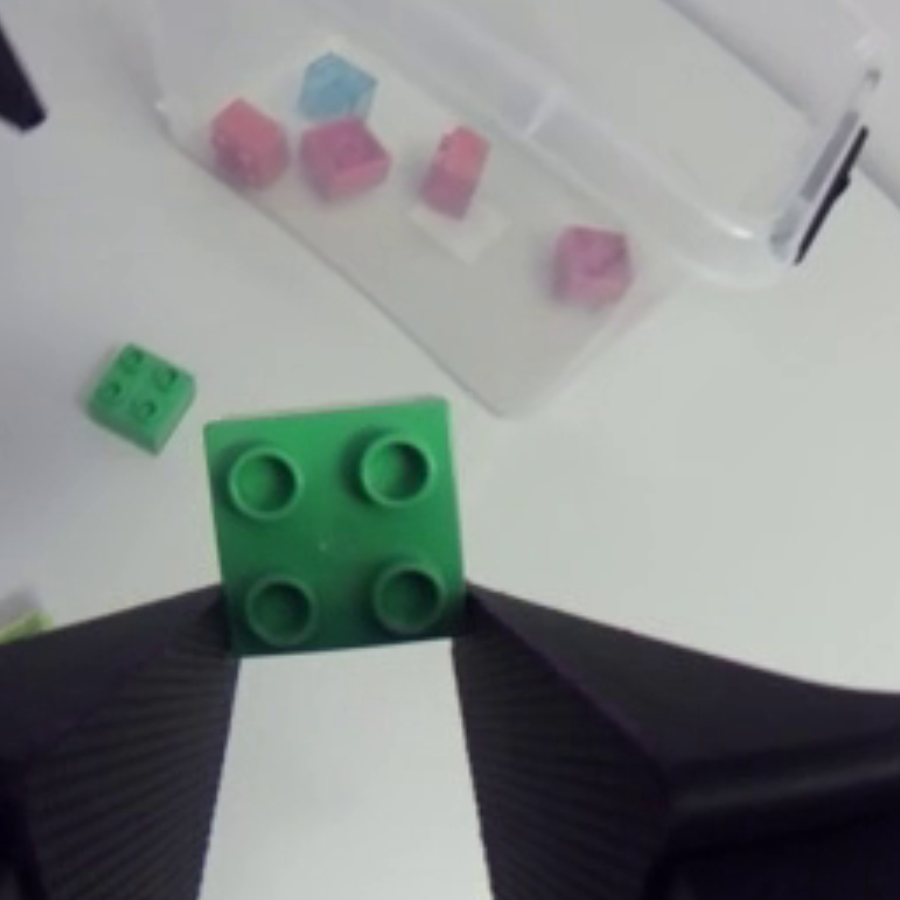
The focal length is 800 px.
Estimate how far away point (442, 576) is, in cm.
10.0
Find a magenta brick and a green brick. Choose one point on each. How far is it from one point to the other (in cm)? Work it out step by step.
Magenta brick: at (344, 159), depth ≈ 28.5 cm
Green brick: at (330, 481), depth ≈ 10.1 cm
Offset across the image ≈ 9.7 cm
Depth offset = 28.5 − 10.1 = 18.4 cm
Total distance = √(offset across the image² + depth offset²) = √(9.7² + 18.4²) = 20.8 cm
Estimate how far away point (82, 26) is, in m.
0.42
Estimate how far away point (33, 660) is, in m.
0.06
